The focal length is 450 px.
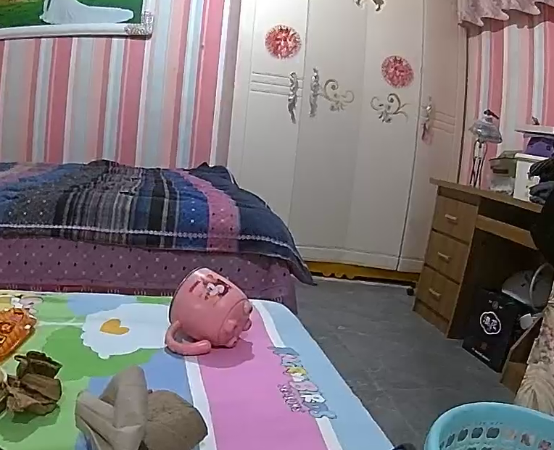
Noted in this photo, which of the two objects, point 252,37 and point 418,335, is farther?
point 252,37

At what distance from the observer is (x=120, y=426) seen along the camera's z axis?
0.713 feet

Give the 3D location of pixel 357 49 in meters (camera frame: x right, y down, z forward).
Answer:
(0.535, -1.123, 2.668)

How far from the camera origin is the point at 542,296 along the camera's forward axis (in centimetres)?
169.1

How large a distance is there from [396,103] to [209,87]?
1289mm

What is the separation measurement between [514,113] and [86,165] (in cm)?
265.7

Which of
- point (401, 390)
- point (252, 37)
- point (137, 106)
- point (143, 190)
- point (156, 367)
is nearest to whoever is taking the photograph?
point (156, 367)

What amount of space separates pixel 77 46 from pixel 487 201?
9.065 feet

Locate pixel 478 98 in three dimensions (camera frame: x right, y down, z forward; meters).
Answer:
(1.405, -0.921, 2.793)

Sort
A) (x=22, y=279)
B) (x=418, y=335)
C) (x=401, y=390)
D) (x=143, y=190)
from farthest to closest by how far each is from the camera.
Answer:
1. (x=418, y=335)
2. (x=401, y=390)
3. (x=143, y=190)
4. (x=22, y=279)

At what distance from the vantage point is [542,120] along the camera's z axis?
2.209m

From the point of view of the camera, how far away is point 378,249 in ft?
9.545

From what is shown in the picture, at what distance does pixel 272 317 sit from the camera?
22.91 inches

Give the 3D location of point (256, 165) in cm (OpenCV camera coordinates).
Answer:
(-11.5, -35.2, 263.5)

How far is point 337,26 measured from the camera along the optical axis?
8.588 ft

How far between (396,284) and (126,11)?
2.653m

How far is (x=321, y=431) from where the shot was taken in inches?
13.79

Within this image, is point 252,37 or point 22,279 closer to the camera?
point 22,279

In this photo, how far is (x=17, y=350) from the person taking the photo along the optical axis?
1.297 ft

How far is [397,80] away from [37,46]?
8.105 feet

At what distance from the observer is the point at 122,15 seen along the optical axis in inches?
111.86

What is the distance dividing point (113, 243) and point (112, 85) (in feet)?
7.138

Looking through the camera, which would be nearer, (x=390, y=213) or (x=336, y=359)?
(x=336, y=359)
